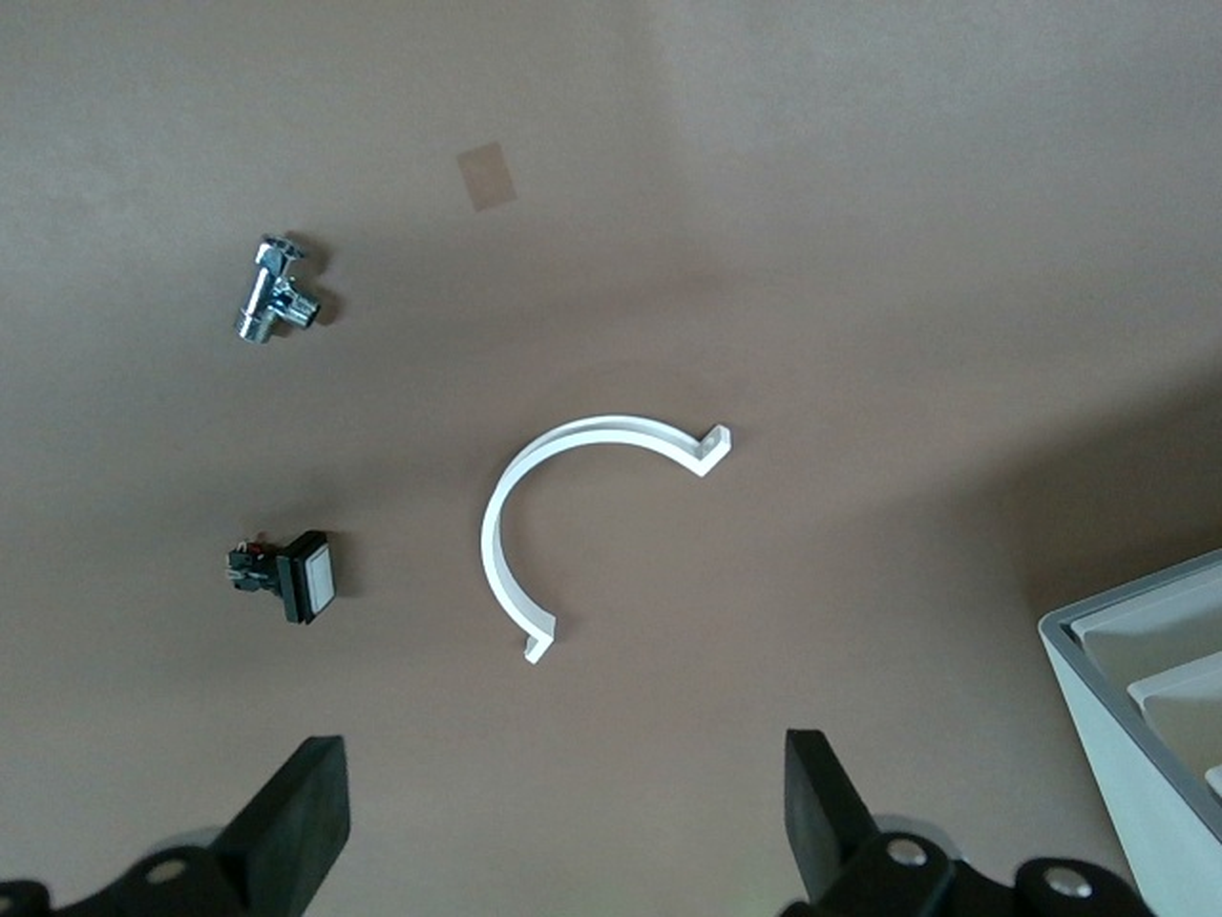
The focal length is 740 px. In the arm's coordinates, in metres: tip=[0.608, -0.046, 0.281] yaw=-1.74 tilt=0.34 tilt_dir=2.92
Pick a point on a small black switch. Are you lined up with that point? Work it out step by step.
Small black switch: at (287, 574)
Where the gripper would land: (606, 366)
Offset right in the image ≈ -0.194 m
Offset up in the image ≈ -0.116 m
Image right, in the arm's axes = (cos(yaw), sin(yaw)) = (cos(-1.74), sin(-1.74)) = (-0.168, -0.986)
Image up, in the arm's axes = (-sin(yaw), cos(yaw)) = (0.986, -0.168)
Move = offset right × image right + offset up × image up = -0.194 × (-0.168, -0.986) + (-0.116) × (0.986, -0.168) = (-0.082, 0.211) m
New position = tip + move = (0.608, -0.046) + (-0.082, 0.211) = (0.526, 0.165) m
Distance to move = √((-0.082)² + 0.211²) = 0.226 m
Lined up (within 0.02 m)? 0.226 ≥ 0.02, so no
